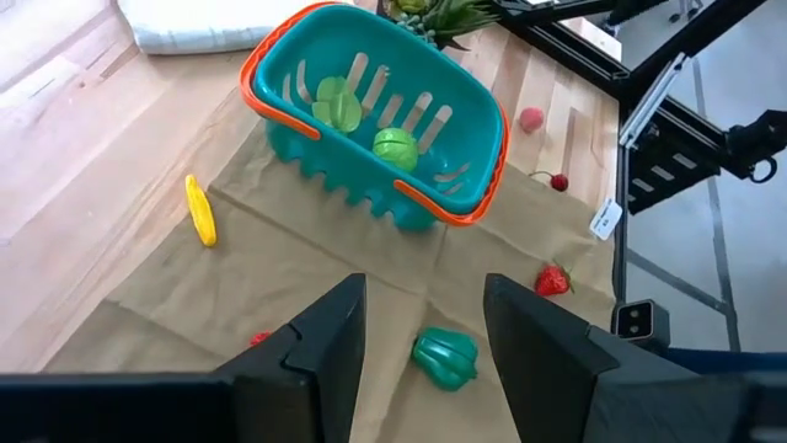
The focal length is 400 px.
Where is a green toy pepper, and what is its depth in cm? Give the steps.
Position in the image: (444, 348)
Edge pixels: (426, 330), (469, 379)
Span in the image = √((469 - 426)² + (379 - 330)²) = 65 px
True span ≈ 5.3 cm
Depth = focal length × true span / span in the image = 400 × 5.3 / 65 = 32.6 cm
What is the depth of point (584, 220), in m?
0.52
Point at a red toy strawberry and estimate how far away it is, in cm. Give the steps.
Position in the image: (553, 281)
Edge pixels: (535, 283), (568, 276)
Span in the image = √((568 - 535)² + (283 - 276)²) = 34 px
True span ≈ 3.7 cm
Depth = focal length × true span / span in the image = 400 × 3.7 / 34 = 43.5 cm
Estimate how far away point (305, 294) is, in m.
0.34
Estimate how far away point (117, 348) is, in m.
0.28
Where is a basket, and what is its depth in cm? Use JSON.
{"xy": [419, 94], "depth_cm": 42.8}
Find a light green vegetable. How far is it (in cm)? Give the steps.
Position in the image: (395, 148)
Edge pixels: (375, 135), (417, 156)
Span in the image = √((417 - 375)² + (156 - 135)²) = 47 px
True span ≈ 4.8 cm
Depth = focal length × true span / span in the image = 400 × 4.8 / 47 = 40.9 cm
